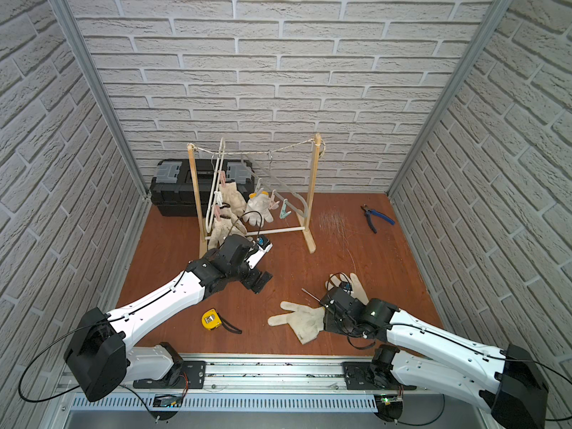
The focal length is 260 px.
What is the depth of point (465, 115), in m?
0.838
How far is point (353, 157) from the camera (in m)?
1.124
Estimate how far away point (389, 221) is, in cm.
111.8
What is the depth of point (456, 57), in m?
0.816
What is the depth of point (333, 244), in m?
1.051
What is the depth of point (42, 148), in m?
0.662
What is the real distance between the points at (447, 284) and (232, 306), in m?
0.752
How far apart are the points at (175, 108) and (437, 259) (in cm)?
111.6
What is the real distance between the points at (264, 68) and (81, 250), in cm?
82.7
